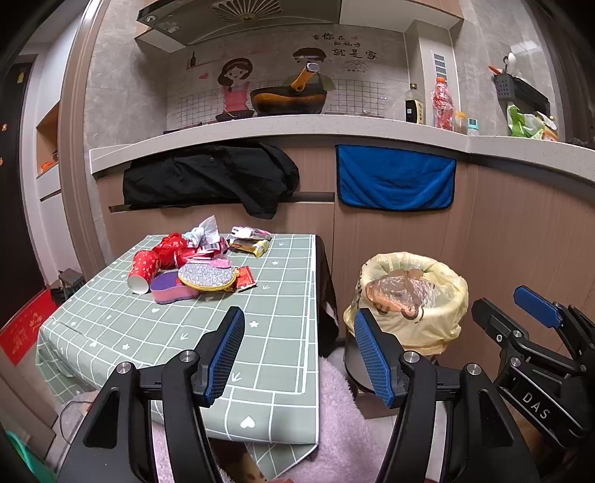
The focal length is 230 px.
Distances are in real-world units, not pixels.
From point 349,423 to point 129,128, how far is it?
133.1cm

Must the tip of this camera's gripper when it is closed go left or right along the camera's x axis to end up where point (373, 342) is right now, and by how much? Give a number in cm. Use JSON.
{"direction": "right", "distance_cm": 3.3}

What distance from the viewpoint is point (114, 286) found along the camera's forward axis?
401mm

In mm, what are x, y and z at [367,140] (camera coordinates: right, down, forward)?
(181, -291, 531)

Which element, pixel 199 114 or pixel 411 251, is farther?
pixel 199 114

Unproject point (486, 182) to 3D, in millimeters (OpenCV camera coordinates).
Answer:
(502, -184, 438)

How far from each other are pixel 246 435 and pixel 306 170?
581mm

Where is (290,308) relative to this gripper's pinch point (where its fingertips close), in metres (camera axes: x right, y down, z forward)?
(-0.013, 0.057, 0.232)

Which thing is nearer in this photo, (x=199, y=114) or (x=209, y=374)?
(x=209, y=374)

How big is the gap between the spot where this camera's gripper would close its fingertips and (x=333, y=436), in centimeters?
21.5

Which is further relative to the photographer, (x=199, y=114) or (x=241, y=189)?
(x=199, y=114)

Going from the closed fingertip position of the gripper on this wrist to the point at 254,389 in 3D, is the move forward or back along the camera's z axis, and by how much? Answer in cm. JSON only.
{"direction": "forward", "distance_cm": 9.3}

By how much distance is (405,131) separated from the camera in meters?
0.488

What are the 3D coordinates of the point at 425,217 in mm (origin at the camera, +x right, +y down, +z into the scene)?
(374, -101, 598)

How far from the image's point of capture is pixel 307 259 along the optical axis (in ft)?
1.677

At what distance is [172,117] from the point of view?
3.384ft

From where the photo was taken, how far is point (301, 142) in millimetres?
553

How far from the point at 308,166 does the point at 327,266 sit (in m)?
0.290

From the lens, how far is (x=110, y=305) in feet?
1.103

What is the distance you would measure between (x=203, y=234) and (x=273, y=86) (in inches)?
36.86

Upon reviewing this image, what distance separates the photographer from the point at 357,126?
0.501 m

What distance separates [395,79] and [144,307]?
1370 mm

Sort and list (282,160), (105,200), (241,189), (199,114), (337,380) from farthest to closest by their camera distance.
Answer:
(199,114), (105,200), (241,189), (282,160), (337,380)

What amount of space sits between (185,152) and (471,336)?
3.268ft

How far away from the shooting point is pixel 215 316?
1.110 feet

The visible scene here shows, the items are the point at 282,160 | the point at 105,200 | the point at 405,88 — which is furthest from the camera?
the point at 405,88

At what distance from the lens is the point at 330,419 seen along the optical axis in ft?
0.782
